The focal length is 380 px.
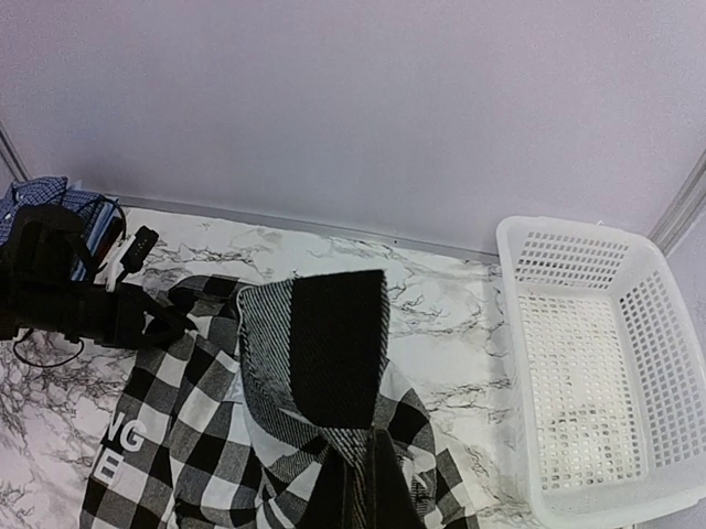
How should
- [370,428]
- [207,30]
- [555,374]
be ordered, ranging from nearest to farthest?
1. [370,428]
2. [207,30]
3. [555,374]

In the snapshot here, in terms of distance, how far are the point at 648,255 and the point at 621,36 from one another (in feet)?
0.965

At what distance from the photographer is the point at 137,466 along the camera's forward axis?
0.316 meters

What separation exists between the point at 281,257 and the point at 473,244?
27.4 centimetres

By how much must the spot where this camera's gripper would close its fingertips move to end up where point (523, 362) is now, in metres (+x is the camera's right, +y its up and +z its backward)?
(0.161, -0.039, -0.215)

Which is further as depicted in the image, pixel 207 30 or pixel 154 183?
pixel 154 183

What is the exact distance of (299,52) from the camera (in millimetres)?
367

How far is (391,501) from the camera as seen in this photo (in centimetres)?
6.3

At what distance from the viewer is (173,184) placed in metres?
0.566

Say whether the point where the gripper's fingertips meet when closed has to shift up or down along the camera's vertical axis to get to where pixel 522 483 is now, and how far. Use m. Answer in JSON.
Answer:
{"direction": "down", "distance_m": 0.180}

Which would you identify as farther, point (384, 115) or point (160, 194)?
point (160, 194)

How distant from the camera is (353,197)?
51.4 cm

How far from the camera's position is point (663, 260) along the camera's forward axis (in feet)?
1.267

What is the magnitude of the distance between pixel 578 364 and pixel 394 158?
352 mm

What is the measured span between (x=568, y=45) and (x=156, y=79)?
48.8 centimetres

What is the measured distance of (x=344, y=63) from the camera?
368 mm

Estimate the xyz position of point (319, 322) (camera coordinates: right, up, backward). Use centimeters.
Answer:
(-0.6, -1.4, -9.0)

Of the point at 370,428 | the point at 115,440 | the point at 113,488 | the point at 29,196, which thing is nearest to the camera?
the point at 370,428

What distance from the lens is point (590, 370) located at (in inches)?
15.84

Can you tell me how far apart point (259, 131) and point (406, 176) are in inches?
7.71

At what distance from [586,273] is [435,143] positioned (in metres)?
0.278

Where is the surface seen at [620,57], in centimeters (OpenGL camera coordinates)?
(28.3, 20.8, -27.7)

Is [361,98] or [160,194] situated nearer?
[361,98]

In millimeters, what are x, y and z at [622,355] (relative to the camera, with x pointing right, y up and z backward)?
(381, -128, -412)

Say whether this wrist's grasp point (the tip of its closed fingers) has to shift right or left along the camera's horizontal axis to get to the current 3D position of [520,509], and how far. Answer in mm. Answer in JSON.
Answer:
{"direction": "right", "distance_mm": 183}

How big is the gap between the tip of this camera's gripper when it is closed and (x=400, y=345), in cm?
35.1

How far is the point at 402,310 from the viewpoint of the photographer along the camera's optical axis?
0.466 metres
